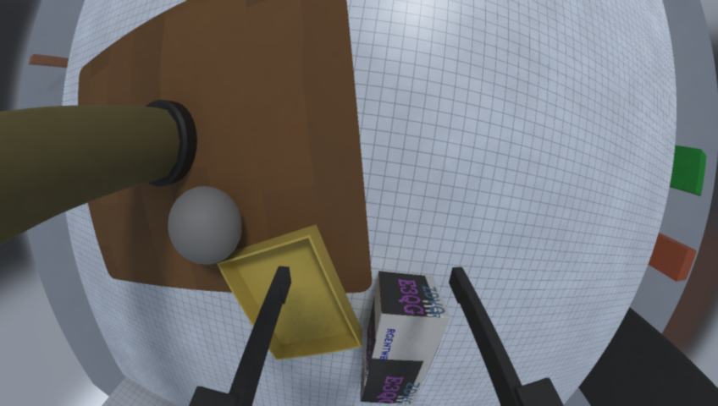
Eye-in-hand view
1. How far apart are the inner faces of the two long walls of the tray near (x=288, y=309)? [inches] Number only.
4
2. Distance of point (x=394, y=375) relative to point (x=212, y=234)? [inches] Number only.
8
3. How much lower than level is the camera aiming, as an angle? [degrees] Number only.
76
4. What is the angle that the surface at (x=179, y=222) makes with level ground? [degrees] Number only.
22
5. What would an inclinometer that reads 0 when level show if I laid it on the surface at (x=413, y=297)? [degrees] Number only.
90
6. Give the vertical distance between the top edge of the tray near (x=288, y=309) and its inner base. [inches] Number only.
1
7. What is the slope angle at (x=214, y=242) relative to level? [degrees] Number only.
48
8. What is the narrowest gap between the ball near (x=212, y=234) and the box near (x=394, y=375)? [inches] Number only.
5
